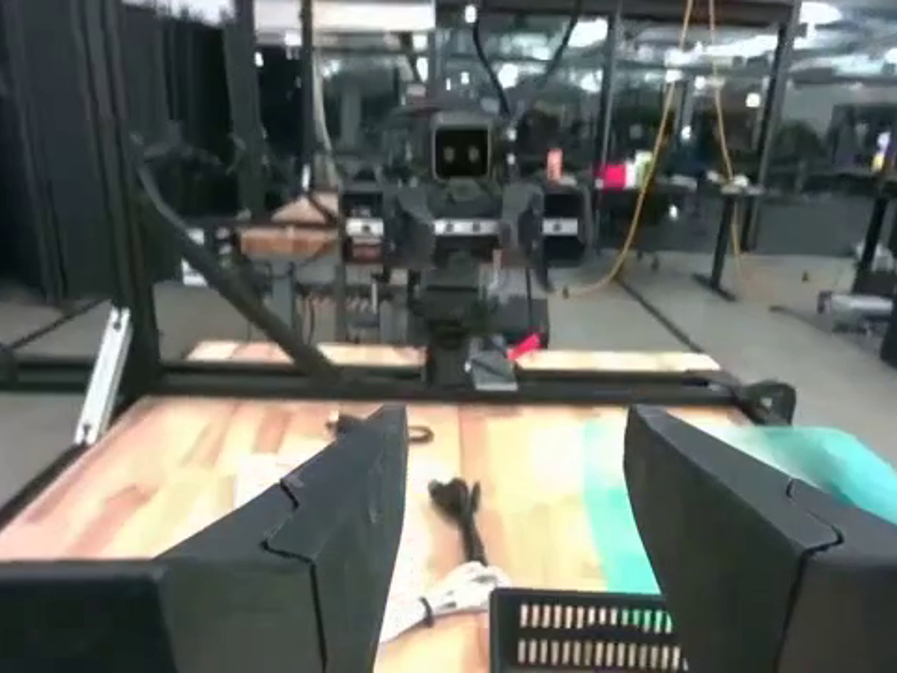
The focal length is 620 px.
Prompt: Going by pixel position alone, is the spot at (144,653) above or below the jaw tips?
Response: Below

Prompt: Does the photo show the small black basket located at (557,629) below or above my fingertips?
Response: Below

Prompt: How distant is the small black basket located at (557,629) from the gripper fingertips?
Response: Around 31.2 cm

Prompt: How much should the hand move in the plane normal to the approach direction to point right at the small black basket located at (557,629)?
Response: 4.2 cm right, 24.3 cm down

